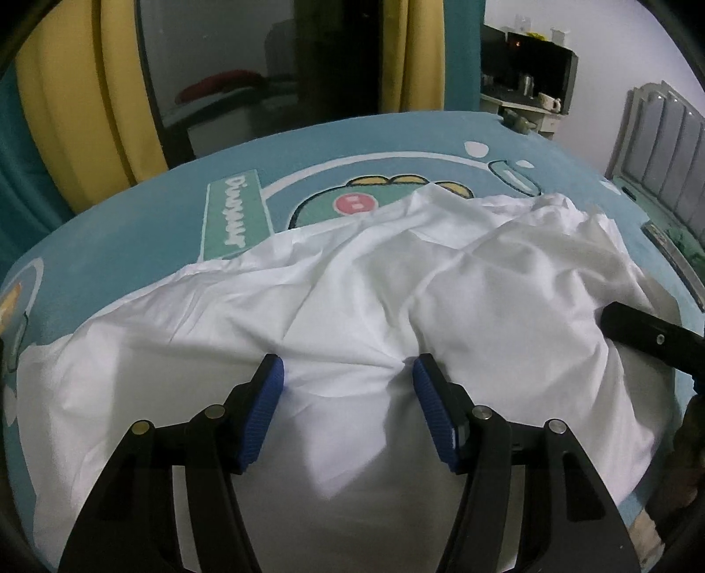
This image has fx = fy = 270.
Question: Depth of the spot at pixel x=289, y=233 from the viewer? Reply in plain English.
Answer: 7.5 inches, roughly.

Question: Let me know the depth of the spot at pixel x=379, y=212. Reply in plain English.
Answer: The depth is 8.1 inches.

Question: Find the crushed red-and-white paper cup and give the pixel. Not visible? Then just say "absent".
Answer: absent

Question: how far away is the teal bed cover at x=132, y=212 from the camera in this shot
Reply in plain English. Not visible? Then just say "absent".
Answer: Estimated at 10.2 inches.

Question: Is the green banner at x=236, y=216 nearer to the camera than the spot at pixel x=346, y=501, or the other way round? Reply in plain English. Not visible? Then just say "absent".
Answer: The spot at pixel x=346, y=501 is nearer the lens.

